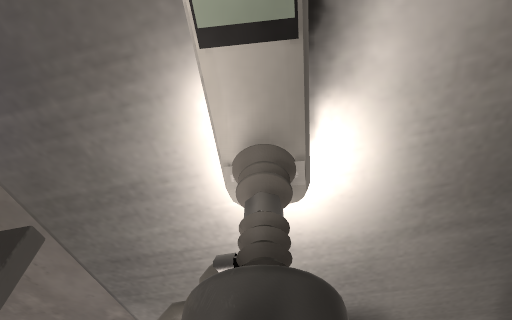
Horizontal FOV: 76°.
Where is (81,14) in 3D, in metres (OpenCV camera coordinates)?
(-0.059, -0.049, 0.110)

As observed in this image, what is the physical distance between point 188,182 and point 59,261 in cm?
192.8

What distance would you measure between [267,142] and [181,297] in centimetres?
15.6

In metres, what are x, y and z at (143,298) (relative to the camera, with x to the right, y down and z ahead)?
(-0.077, 0.095, 0.224)

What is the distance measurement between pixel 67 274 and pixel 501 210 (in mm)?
2089

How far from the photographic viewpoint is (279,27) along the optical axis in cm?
9.1

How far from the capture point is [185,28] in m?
0.112

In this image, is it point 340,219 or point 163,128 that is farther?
point 340,219

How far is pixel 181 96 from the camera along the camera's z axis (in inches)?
5.04

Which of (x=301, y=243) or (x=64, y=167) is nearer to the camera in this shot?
(x=64, y=167)

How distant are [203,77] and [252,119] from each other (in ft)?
0.069

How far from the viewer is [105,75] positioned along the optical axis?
12.3 cm

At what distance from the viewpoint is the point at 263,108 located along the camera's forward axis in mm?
108

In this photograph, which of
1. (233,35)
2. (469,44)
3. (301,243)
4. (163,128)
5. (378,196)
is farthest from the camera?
(301,243)

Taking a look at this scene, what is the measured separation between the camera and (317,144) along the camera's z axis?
5.56 inches

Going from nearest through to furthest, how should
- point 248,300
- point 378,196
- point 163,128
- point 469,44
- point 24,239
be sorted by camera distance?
point 248,300, point 469,44, point 163,128, point 378,196, point 24,239

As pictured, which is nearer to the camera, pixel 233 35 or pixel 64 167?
pixel 233 35

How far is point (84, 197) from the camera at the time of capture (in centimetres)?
16.4

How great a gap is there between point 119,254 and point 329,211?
12.5 cm

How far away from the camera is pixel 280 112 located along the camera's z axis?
0.109 m

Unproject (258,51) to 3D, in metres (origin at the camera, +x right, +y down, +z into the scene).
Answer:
(0.001, -0.032, 0.096)

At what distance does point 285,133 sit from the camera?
114mm

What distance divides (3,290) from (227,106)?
1.310 feet
